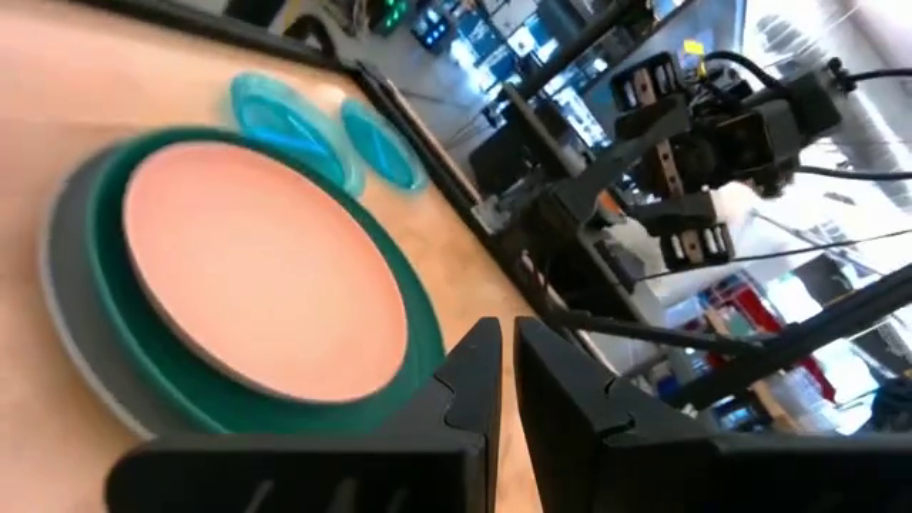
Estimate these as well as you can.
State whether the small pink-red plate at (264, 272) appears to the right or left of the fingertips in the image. left
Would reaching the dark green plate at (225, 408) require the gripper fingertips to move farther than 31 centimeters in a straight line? no
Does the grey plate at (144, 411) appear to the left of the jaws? yes
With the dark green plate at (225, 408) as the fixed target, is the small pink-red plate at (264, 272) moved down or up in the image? down
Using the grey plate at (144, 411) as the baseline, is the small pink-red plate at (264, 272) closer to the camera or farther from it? farther
